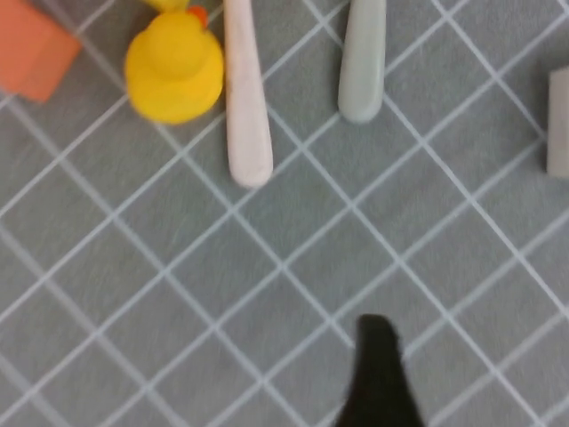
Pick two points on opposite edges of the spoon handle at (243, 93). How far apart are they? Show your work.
True span ≈ 2.1 cm
Edge pixels: (225, 95), (264, 92)
Span in the image = √((264 - 225)² + (95 - 92)²) = 39 px
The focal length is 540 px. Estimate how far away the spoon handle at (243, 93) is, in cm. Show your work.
Distance = focal length × true span / span in the image = 540 × 2.1 / 39 = 29.1 cm
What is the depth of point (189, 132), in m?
0.299
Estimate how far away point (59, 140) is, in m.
0.300
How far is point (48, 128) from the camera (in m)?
0.300
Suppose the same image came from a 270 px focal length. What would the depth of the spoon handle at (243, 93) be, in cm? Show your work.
Distance = focal length × true span / span in the image = 270 × 2.1 / 39 = 14.5 cm
